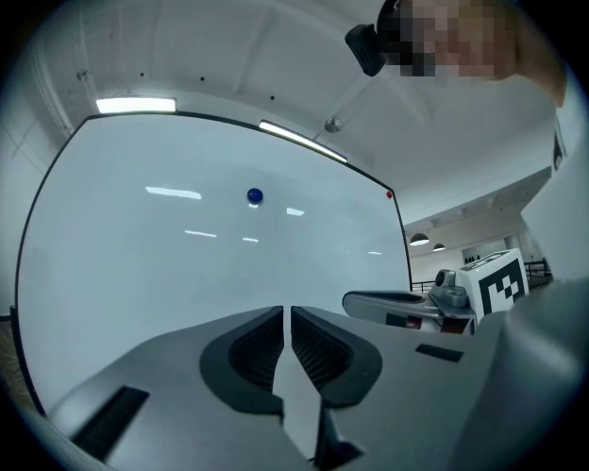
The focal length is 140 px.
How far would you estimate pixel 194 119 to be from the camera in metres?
0.24

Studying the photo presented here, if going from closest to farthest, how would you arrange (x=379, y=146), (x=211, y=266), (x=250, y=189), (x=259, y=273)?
(x=211, y=266) → (x=259, y=273) → (x=250, y=189) → (x=379, y=146)

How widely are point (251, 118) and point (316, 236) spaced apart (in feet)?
6.87

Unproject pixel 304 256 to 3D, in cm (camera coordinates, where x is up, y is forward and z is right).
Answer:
(-4.0, 27.2, 1.9)

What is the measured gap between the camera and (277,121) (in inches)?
68.03

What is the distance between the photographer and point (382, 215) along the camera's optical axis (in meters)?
0.44

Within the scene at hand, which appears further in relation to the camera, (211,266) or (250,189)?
(250,189)

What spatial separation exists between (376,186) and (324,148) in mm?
1362

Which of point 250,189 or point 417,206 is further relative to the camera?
point 417,206

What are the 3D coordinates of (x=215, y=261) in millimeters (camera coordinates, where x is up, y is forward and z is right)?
(-41, 202, -122)

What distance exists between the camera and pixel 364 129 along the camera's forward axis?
6.313 ft

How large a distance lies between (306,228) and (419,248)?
6.02 metres

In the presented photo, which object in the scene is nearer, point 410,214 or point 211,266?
point 211,266

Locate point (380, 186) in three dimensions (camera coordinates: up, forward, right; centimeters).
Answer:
(19.7, 50.1, 34.4)

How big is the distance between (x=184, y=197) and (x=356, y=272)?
38.6 cm

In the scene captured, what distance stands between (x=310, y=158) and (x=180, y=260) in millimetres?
371

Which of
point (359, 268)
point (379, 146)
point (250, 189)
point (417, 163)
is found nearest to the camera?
point (250, 189)

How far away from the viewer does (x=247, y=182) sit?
0.854 ft

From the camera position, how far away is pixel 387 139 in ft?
6.59

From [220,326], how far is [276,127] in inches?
66.33

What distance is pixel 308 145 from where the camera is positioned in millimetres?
371

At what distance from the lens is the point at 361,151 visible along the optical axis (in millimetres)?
2344

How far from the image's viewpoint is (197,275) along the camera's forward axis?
0.18 metres
